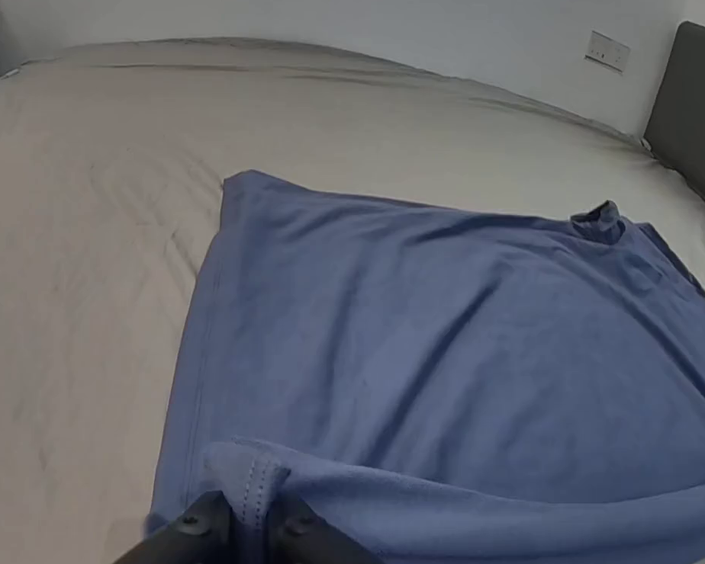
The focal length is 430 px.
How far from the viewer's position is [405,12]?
113.3 cm

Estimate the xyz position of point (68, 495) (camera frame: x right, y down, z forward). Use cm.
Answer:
(-15.1, 11.9, 18.1)

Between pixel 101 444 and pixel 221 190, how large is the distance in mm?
314

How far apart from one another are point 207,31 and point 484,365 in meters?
1.232

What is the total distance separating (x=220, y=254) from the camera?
0.362 meters

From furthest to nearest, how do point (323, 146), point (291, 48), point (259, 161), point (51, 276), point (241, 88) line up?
point (291, 48), point (241, 88), point (323, 146), point (259, 161), point (51, 276)

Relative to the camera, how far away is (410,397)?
289mm

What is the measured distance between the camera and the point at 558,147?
90.8 cm

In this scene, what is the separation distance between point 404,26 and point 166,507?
133.4 centimetres

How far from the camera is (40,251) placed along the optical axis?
0.321 m

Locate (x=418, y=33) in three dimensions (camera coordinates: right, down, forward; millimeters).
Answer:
(230, -738, 1175)

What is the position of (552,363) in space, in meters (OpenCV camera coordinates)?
(0.177, 0.066, 0.354)

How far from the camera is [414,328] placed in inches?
13.57

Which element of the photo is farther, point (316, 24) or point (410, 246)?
point (316, 24)

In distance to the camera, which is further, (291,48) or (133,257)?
(291,48)

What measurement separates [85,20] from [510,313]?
1.405 meters

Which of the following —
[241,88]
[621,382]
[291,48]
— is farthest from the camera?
[291,48]

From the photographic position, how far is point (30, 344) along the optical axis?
0.809 ft

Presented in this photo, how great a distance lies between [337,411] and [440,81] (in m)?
1.110

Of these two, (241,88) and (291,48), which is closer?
(241,88)

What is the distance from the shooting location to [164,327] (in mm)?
290

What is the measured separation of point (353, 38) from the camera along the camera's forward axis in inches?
46.18

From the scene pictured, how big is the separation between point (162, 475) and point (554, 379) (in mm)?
305
